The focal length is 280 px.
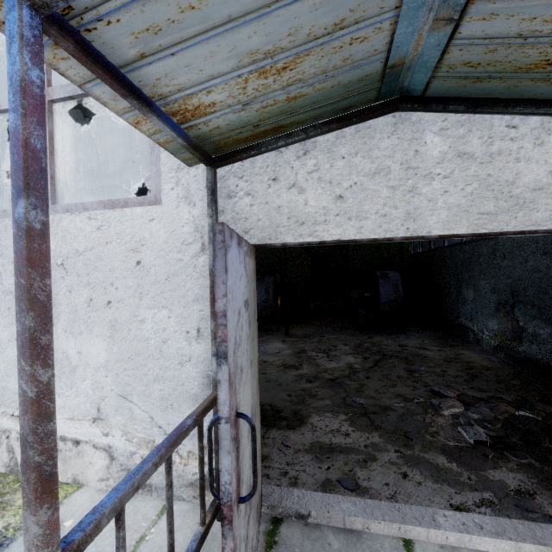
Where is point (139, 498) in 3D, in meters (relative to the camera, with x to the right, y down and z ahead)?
(-1.26, 2.06, 2.55)

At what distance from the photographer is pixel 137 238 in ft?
8.43

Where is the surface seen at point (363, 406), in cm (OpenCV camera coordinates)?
(126, 188, 397)

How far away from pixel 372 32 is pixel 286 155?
992 millimetres

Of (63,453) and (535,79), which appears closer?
(535,79)

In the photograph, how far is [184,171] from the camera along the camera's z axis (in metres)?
2.46

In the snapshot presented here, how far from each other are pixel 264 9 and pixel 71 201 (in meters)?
21.3

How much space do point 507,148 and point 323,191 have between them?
1294 millimetres

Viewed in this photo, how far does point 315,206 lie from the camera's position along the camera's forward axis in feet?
7.29

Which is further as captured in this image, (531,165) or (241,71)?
(531,165)

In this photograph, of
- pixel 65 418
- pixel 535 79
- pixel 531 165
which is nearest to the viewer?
pixel 535 79

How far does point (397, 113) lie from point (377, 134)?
20cm

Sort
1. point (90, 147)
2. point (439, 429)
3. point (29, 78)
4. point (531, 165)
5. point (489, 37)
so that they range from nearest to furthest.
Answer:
1. point (29, 78)
2. point (489, 37)
3. point (531, 165)
4. point (439, 429)
5. point (90, 147)

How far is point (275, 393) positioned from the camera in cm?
448

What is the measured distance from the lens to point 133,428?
2.61 metres

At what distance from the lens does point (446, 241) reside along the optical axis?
9000 mm

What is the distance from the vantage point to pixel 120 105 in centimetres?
153

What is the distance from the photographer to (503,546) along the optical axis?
1975 millimetres

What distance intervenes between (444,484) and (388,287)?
635 centimetres

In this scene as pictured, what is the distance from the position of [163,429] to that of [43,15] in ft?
9.22

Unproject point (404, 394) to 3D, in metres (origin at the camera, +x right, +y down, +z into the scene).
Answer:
(2.01, 1.86, 4.32)

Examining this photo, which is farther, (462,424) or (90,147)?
(90,147)

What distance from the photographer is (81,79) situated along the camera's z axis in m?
1.32
